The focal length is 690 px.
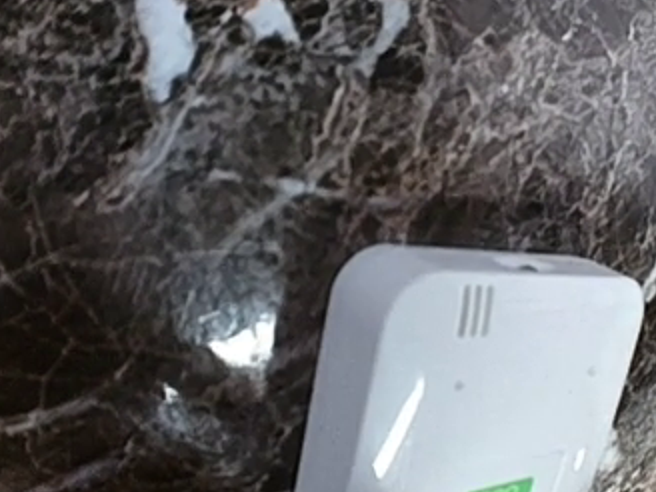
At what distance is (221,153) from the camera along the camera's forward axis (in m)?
0.082

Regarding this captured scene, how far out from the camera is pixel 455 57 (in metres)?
0.094

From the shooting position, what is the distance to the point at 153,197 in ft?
0.260

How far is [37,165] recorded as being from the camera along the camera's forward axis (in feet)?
0.235

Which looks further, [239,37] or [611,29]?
[611,29]

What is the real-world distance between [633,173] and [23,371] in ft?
0.356

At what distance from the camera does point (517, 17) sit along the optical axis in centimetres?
9.8

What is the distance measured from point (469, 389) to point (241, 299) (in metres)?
0.033

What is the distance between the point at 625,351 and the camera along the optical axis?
4.19 inches

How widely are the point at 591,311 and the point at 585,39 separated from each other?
0.148 ft

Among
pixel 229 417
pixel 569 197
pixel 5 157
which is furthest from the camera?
pixel 569 197

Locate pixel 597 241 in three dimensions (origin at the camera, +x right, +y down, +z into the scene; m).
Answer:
(0.050, -0.001, 0.121)

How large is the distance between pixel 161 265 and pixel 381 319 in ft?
0.090

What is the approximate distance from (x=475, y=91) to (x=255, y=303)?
0.145 feet

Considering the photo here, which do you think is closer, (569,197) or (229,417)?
(229,417)

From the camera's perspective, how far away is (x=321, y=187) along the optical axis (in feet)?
0.294

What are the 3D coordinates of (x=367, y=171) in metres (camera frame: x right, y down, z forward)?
(0.005, -0.010, 0.092)

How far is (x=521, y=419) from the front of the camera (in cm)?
9.8

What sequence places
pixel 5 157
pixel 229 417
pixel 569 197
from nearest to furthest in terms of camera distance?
1. pixel 5 157
2. pixel 229 417
3. pixel 569 197

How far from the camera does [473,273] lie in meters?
0.087

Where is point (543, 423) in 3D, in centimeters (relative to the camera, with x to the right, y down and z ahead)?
(3.3, 2.8, 10.1)

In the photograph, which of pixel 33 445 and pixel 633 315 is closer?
pixel 33 445
